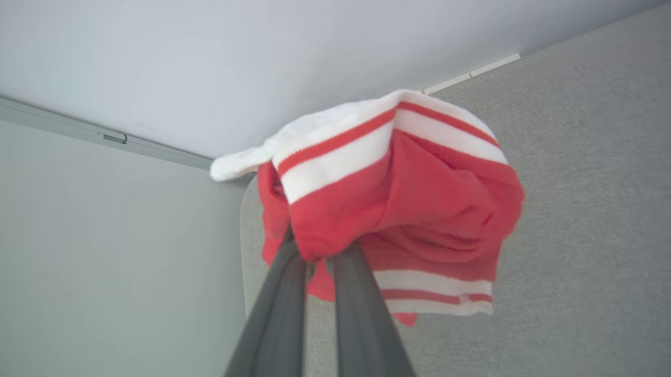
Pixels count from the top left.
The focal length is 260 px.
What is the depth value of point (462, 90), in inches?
12.3 in

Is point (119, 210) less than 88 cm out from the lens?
yes

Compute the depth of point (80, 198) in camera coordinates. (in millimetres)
364 mm

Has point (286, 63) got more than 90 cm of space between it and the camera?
no

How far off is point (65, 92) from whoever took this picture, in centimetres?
34.7 cm

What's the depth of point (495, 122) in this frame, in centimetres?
28.5 cm

